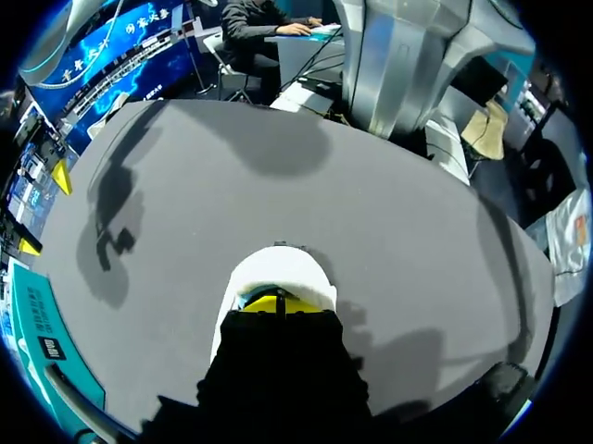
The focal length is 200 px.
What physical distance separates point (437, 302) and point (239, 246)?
0.25 m

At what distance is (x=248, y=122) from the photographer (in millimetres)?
297

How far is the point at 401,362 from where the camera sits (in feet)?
0.49

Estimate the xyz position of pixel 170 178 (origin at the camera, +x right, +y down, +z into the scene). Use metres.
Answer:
(-0.187, -0.066, 0.258)

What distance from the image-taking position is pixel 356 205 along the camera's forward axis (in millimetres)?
227

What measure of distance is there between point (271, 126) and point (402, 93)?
1.308ft

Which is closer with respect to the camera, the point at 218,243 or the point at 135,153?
the point at 218,243

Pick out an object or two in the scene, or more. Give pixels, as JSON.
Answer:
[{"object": "shoe", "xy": [279, 272]}]

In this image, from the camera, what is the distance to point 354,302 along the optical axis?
18.2cm

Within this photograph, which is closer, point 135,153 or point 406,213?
point 406,213

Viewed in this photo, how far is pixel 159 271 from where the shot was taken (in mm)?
200

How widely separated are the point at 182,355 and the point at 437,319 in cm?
30.1

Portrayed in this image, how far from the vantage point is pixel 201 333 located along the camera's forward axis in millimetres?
172

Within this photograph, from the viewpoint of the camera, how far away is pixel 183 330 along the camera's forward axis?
172 millimetres

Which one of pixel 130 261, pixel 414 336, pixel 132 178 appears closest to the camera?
pixel 414 336

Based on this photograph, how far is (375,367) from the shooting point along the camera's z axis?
0.15 meters

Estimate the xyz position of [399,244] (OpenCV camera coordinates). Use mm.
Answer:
(129, 27, 205)

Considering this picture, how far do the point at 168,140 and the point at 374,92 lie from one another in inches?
21.28
